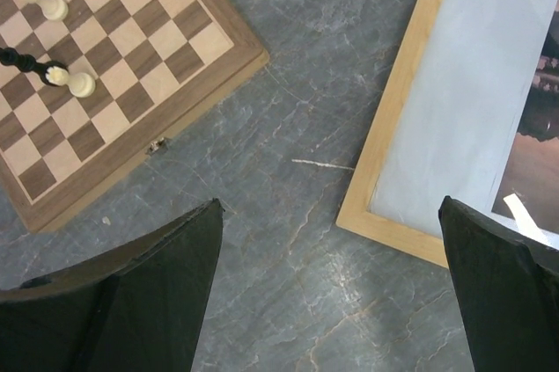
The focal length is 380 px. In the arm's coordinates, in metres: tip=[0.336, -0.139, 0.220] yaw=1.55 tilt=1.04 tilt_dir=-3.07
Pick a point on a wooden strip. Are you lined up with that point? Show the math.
Wooden strip: at (357, 220)
Going straight down, the gripper lands at: (366, 216)
Offset right in the picture: about -0.007 m
Offset up in the picture: about -0.003 m
Picture right, in the arm's axes = (cos(yaw), sin(yaw)) = (cos(1.55), sin(1.55)) = (0.021, 1.000)
Picture up, in the arm's axes = (-sin(yaw), cos(yaw)) = (-1.000, 0.021)
Move = offset right * picture right + offset up * picture up = -0.007 * (0.021, 1.000) + (-0.003) * (-1.000, 0.021) = (0.003, -0.007) m
Target = tip + move = (0.336, -0.139) + (0.003, -0.007) = (0.339, -0.146) m
Length of the move = sqrt(0.003^2 + (-0.007)^2) = 0.008 m
Lined up (within 0.02 m)? 0.008 < 0.02, so yes
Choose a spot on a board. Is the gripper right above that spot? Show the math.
Board: at (153, 32)
Going straight down, the gripper lands at: (366, 216)
Offset right in the picture: about -0.203 m
Offset up in the picture: about 0.177 m
Picture right, in the arm's axes = (cos(yaw), sin(yaw)) = (cos(1.55), sin(1.55)) = (0.021, 1.000)
Picture up, in the arm's axes = (-sin(yaw), cos(yaw)) = (-1.000, 0.021)
Move = offset right * picture right + offset up * picture up = -0.203 * (0.021, 1.000) + 0.177 * (-1.000, 0.021) = (-0.181, -0.199) m
Target = tip + move = (0.336, -0.139) + (-0.181, -0.199) = (0.155, -0.338) m
Length of the move = sqrt((-0.181)^2 + (-0.199)^2) = 0.269 m
Lined up (within 0.02 m)? 0.269 >= 0.02, so no
